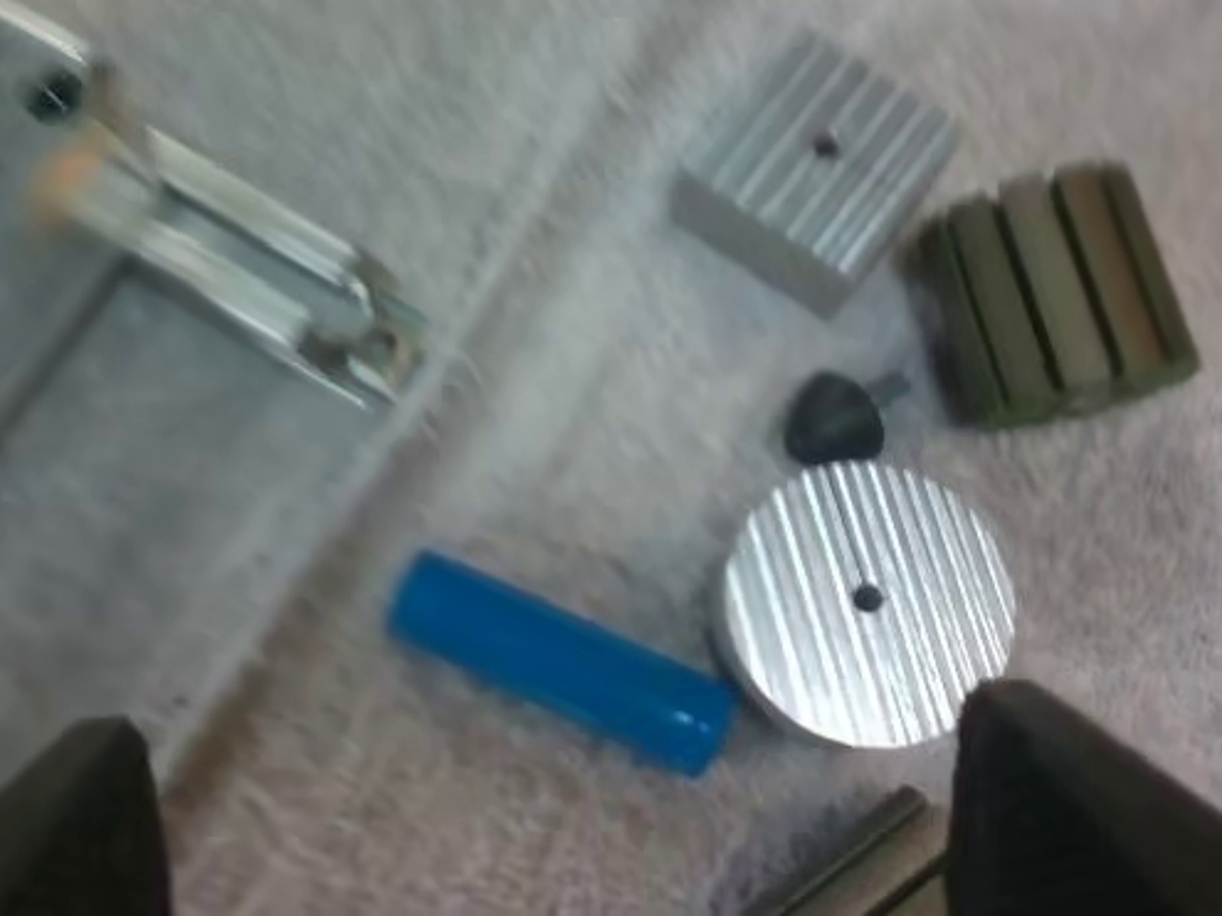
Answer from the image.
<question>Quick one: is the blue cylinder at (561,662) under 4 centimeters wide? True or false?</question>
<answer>True</answer>
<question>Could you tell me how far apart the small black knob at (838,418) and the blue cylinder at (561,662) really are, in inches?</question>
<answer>Best guess: 2.7 inches.</answer>
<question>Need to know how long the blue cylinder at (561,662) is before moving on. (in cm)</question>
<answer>close to 6.3 centimeters</answer>
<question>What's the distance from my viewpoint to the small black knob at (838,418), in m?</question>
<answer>It's roughly 0.280 meters from the lens.</answer>
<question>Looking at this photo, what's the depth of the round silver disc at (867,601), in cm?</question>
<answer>It's 25.3 centimeters away.</answer>
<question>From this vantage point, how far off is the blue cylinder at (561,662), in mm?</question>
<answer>Maybe 264 millimeters.</answer>
